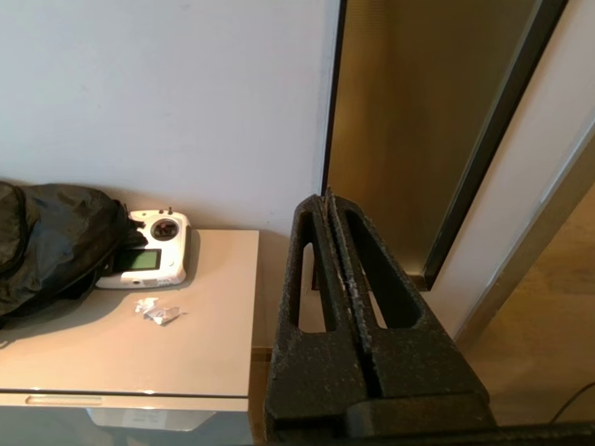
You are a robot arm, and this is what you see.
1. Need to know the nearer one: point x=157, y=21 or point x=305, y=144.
Point x=157, y=21
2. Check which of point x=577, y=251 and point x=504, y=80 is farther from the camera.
Point x=577, y=251
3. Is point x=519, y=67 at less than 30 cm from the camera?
No
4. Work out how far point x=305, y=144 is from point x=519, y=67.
34.3 cm
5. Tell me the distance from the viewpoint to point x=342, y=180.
77.9 cm
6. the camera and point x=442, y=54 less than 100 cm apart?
Yes
